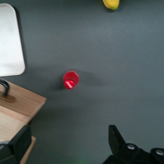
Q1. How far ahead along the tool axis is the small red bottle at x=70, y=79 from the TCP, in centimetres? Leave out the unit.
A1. 28.4

